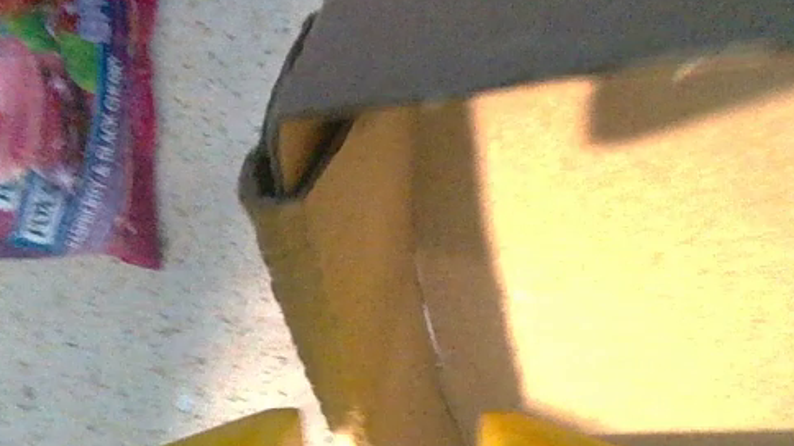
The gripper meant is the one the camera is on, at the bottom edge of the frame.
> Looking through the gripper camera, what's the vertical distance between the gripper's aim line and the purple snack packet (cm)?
Up 0.5 cm
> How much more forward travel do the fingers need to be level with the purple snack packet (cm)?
14.4 cm
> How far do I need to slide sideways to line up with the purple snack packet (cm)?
Left 13.5 cm
